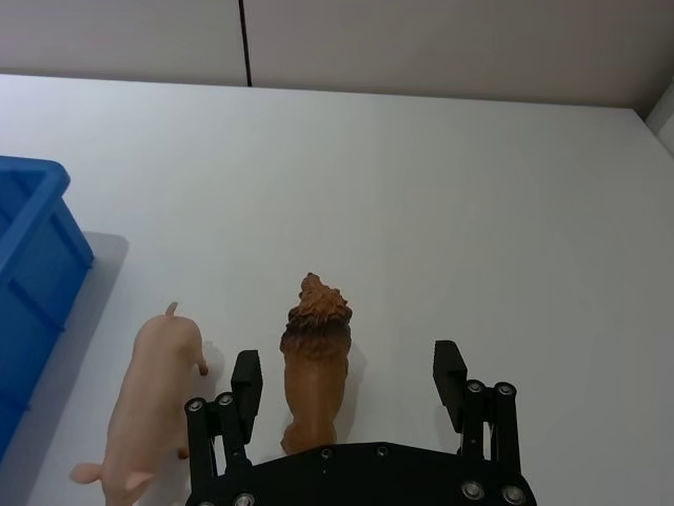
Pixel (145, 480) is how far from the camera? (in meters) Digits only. 0.167
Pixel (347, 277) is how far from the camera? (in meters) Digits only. 0.282
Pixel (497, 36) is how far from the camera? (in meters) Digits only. 0.392
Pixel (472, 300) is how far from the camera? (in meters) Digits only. 0.275
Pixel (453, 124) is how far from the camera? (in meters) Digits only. 0.405
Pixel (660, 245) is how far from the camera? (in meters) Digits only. 0.312
